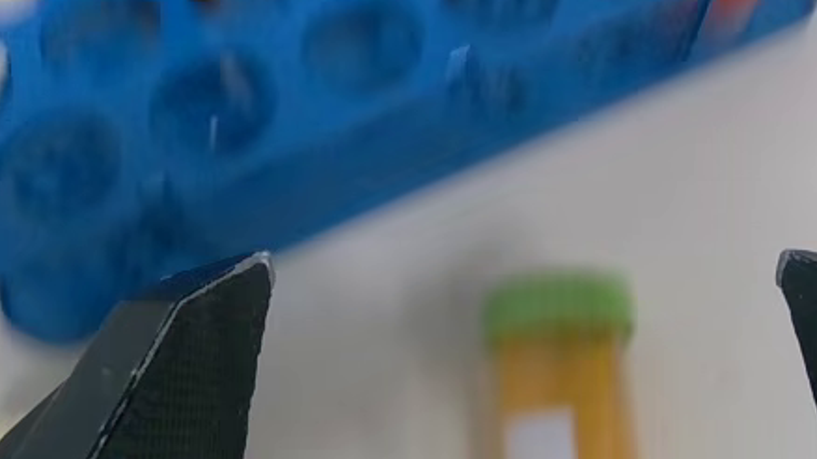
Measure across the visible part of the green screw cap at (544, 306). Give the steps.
True size ≈ 3.1 cm
Endpoints: (484, 310), (633, 302)
Size in pixels = sqrt((633 - 484)^2 + (310 - 302)^2) = 149 px
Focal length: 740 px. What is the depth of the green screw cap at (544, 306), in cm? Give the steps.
Distance = focal length * true size / size in pixels = 740 * 3.1 / 149 = 15.4 cm
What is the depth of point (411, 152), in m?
0.180
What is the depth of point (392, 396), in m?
0.171
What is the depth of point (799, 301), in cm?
9.7
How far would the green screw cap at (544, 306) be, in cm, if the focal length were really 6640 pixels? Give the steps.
Distance = focal length * true size / size in pixels = 6640 * 3.1 / 149 = 138.1 cm
